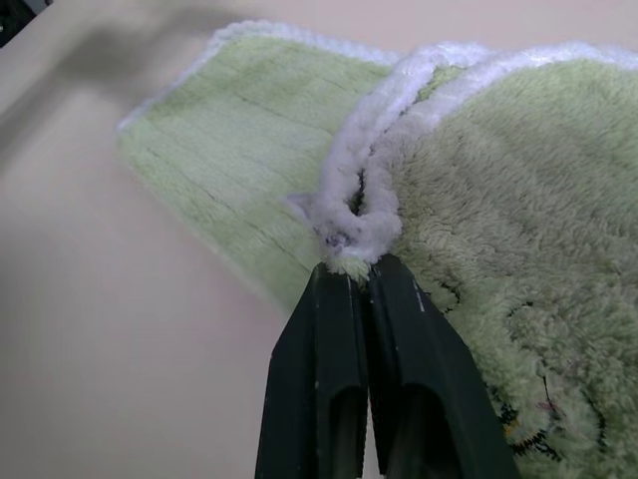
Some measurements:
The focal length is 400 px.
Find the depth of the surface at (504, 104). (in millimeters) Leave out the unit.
113
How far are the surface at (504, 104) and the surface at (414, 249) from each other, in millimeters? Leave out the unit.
53
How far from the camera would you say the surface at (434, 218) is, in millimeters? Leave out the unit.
102
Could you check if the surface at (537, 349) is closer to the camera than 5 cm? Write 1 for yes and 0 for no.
0
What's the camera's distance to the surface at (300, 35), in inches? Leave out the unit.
8.5
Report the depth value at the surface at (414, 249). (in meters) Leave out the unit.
0.098
